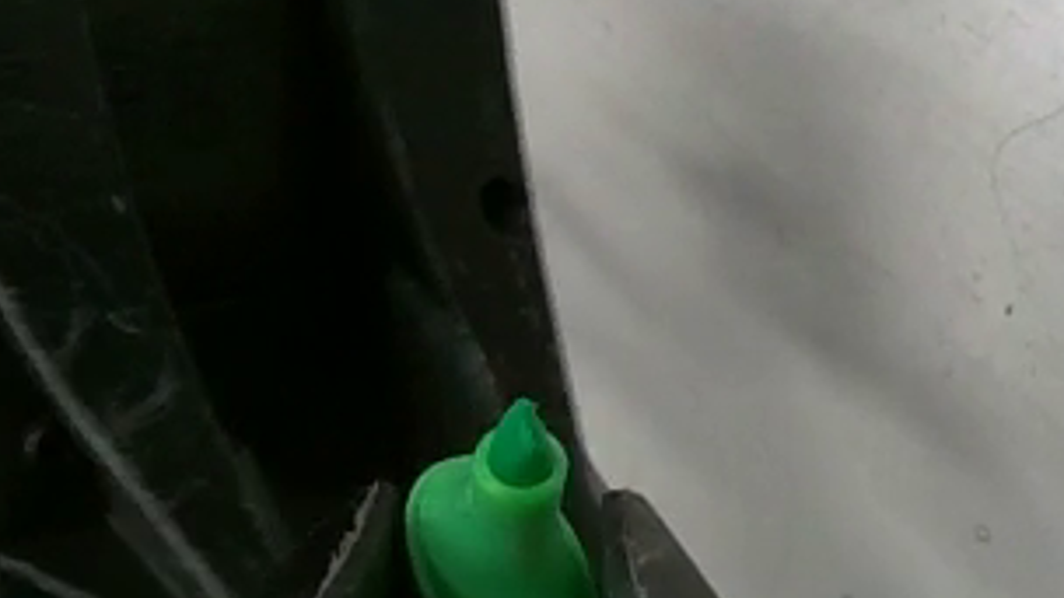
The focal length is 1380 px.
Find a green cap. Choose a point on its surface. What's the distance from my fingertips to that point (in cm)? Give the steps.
Where the fingertips would meet: pixel (502, 522), depth ~ 14.9 cm
Green cap: pixel (502, 568), depth ~ 13.5 cm
Ahead = object depth - fingertip depth = 13.5 - 14.9 = -1.4 cm
Right of the fingertips ~ 0.1 cm
Down from the fingertips ~ 0.3 cm
Distance = sqrt(ahead**2 + right**2 + down**2) = sqrt((-1.4)**2 + 0.1**2 + 0.3**2) = 1.4 cm
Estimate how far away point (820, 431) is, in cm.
27.1
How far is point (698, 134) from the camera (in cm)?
30.5
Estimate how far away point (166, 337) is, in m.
0.16
